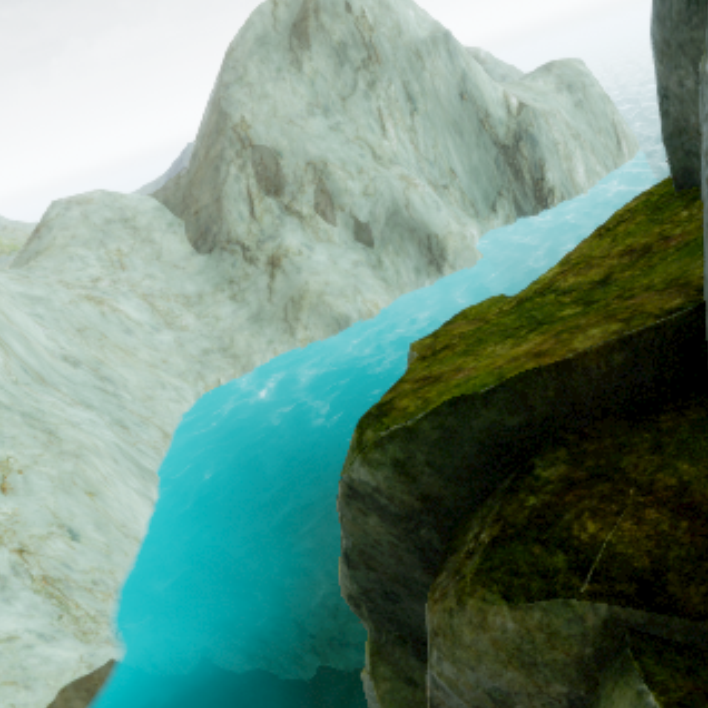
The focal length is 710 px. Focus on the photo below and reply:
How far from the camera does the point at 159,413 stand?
25.6m

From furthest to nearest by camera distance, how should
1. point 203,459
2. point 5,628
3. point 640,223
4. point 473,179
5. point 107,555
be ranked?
point 473,179 > point 203,459 > point 107,555 > point 5,628 > point 640,223

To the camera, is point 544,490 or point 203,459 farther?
point 203,459

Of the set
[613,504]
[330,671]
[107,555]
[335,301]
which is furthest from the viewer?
[335,301]

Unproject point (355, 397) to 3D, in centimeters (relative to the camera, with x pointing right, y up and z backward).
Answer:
(6, -195, -2934)

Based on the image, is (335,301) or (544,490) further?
(335,301)

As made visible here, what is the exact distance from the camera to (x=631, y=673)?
3.78 metres

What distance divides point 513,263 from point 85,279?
20.8 m

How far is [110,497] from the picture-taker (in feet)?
61.2

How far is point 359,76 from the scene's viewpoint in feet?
122

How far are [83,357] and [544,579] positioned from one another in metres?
23.4

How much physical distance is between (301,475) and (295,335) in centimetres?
614

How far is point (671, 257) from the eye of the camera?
23.3 ft

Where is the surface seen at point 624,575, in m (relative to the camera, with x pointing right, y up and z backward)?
(1.73, -1.42, -4.35)

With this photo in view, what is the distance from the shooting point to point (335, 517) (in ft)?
84.4

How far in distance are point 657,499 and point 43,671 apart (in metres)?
12.8

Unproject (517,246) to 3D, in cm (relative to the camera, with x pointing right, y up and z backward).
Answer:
(852, 527, -3854)

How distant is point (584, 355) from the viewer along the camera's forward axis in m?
5.74

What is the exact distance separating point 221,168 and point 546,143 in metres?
17.0

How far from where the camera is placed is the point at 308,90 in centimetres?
3645

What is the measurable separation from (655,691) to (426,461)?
2.76m

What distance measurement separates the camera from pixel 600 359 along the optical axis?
5.71 metres

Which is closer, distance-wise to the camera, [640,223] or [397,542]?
[397,542]
